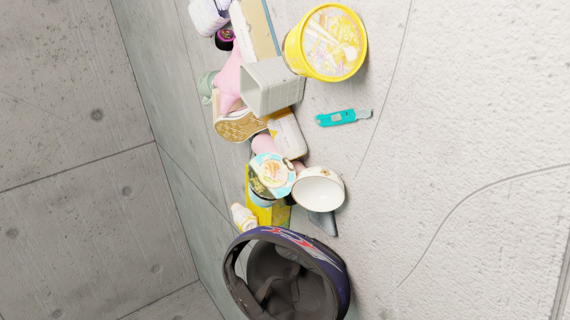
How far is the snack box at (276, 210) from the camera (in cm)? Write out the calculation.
Endpoints: (247, 163), (288, 228)
True size ≈ 22.8 cm
Size in pixels = √((288 - 247)² + (228 - 163)²) = 77 px
Focal length ≈ 410 px
Depth = focal length · true size / size in pixels = 410 · 22.8 / 77 = 121.4 cm
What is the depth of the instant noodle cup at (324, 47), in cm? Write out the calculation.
Endpoints: (282, 44), (367, 43)
True size ≈ 14.1 cm
Size in pixels = √((367 - 282)² + (44 - 43)²) = 85 px
Depth = focal length · true size / size in pixels = 410 · 14.1 / 85 = 68.0 cm
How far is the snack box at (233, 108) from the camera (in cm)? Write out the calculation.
Endpoints: (214, 88), (214, 122)
True size ≈ 10.1 cm
Size in pixels = 122 - 88 = 34 px
Depth = focal length · true size / size in pixels = 410 · 10.1 / 34 = 121.8 cm
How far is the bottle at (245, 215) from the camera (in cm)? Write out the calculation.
Endpoints: (233, 202), (251, 229)
True size ≈ 9.8 cm
Size in pixels = √((251 - 233)² + (229 - 202)²) = 32 px
Depth = focal length · true size / size in pixels = 410 · 9.8 / 32 = 125.6 cm
